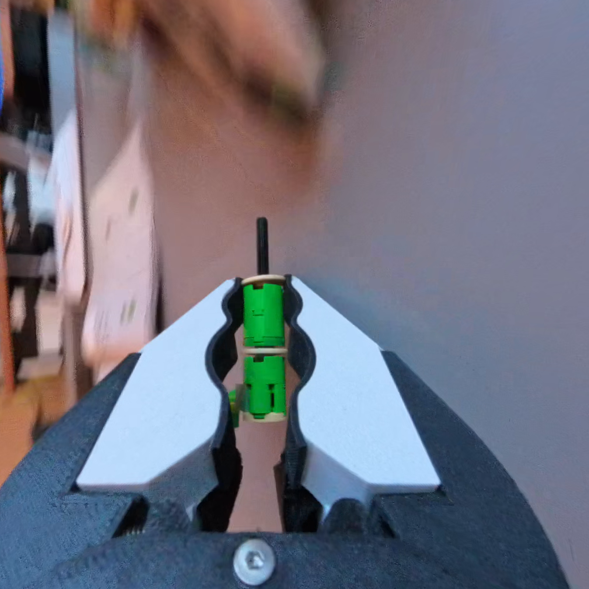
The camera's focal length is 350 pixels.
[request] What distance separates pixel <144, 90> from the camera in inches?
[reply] 10.6 in.
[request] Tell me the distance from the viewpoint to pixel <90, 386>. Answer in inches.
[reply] 16.8 in.
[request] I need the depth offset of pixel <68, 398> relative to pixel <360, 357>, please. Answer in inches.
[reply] 17.0 in.
